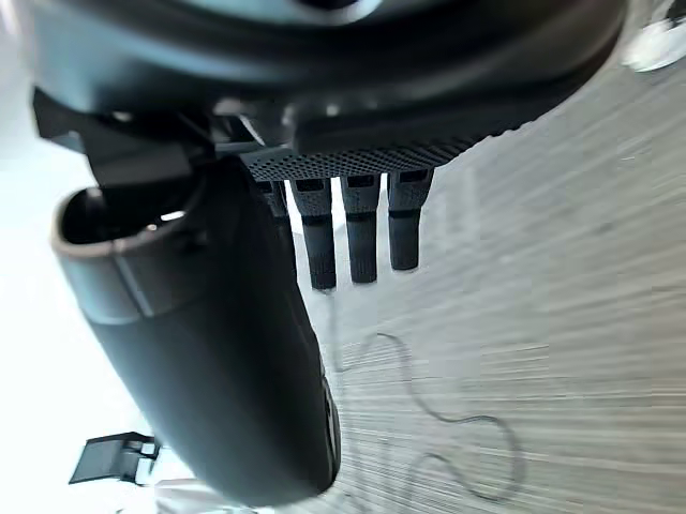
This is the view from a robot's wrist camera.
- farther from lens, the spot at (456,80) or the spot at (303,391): spot at (303,391)
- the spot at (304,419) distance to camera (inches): 2.8
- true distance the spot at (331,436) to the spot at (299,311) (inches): 1.5
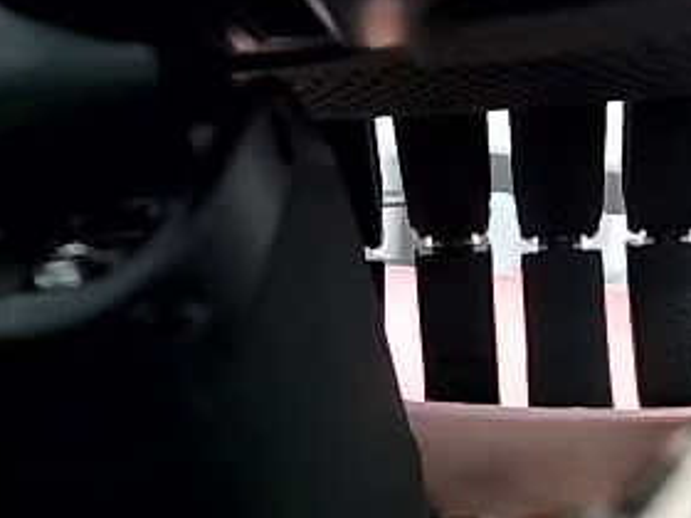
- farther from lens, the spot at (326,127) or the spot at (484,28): spot at (326,127)
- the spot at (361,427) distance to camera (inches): 2.6
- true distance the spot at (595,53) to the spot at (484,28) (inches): 0.7
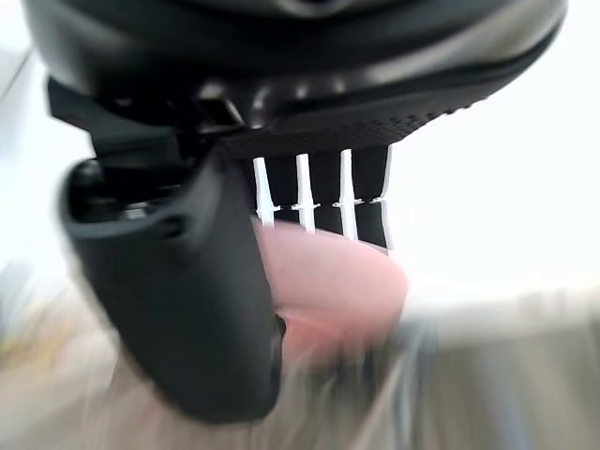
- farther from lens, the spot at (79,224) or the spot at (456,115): spot at (456,115)
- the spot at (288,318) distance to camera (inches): 4.3
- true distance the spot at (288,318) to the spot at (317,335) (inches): 0.5
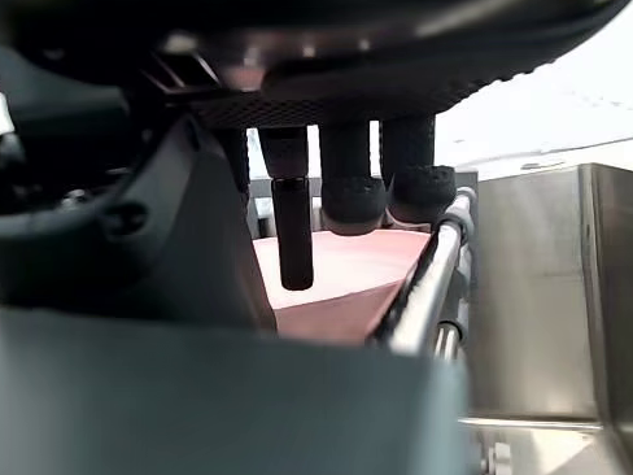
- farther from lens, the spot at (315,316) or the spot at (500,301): spot at (500,301)
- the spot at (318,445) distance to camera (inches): 1.4
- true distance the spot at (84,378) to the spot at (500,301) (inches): 11.3
